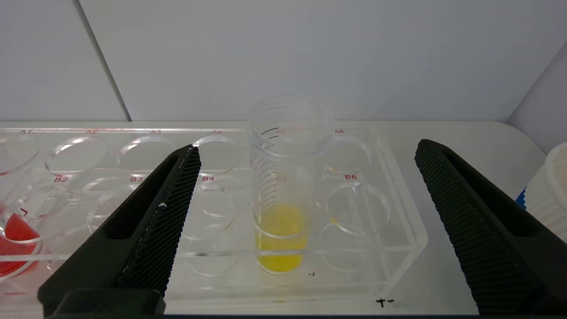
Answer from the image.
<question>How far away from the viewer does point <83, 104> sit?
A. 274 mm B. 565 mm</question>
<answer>A. 274 mm</answer>
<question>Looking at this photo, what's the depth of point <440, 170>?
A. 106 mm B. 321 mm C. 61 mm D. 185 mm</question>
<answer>A. 106 mm</answer>
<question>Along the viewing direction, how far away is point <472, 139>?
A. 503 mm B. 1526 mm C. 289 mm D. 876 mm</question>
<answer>C. 289 mm</answer>
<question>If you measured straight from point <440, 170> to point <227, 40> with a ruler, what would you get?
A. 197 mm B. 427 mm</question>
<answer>A. 197 mm</answer>
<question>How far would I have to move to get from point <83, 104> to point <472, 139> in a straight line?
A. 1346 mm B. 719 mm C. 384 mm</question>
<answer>C. 384 mm</answer>
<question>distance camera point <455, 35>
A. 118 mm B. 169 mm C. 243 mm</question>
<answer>C. 243 mm</answer>
